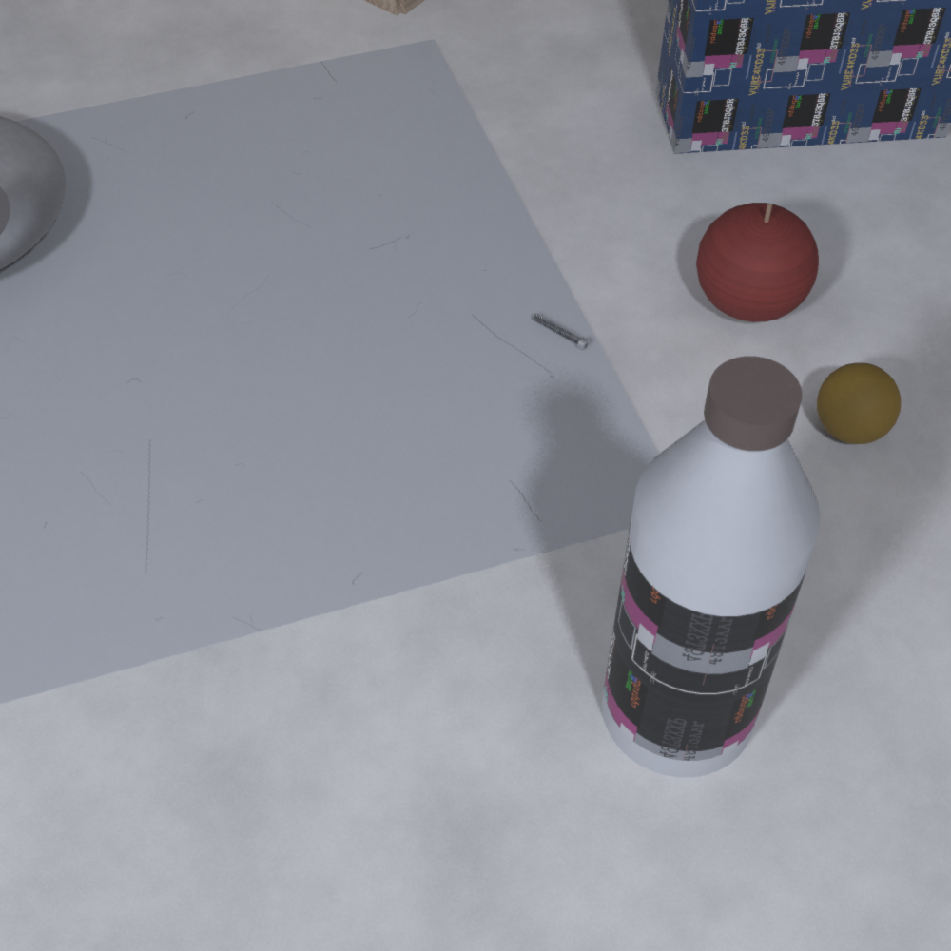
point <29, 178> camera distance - 83.5 cm
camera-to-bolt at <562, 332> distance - 77.9 cm
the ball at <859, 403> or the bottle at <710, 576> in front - the bottle
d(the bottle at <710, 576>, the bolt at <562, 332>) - 28.8 cm
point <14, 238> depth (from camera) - 80.5 cm
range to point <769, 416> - 47.9 cm
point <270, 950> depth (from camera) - 57.9 cm
